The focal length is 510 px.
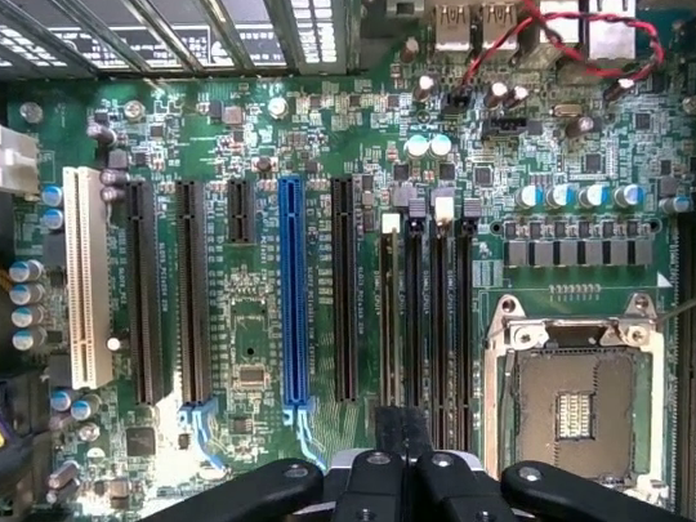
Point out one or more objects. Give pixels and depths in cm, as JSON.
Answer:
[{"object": "empty processor socket", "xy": [574, 410], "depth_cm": 20.9}, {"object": "motherboard", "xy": [257, 339], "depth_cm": 21.3}]

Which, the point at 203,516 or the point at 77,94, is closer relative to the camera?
the point at 203,516

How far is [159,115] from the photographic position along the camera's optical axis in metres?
0.212

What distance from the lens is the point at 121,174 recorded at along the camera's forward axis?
8.16 inches

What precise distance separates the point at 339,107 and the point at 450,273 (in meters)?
0.082

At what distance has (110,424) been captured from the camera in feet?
0.699

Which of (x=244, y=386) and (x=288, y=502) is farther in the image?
(x=244, y=386)

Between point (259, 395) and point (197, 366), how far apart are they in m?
0.028

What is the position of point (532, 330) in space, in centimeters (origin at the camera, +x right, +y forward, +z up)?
(7.6, 20.7, -2.9)

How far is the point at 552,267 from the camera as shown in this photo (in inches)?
8.27

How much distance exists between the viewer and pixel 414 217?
0.194 meters

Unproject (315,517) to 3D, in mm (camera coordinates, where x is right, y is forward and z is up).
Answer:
(-7, 101, -52)

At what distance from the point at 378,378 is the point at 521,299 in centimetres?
6.8

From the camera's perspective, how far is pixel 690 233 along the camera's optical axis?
0.207 meters

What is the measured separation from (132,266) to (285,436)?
0.310 feet

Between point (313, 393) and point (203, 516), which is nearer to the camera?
point (203, 516)

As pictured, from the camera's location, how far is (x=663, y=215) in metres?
0.210

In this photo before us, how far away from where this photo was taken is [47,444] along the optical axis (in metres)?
0.207
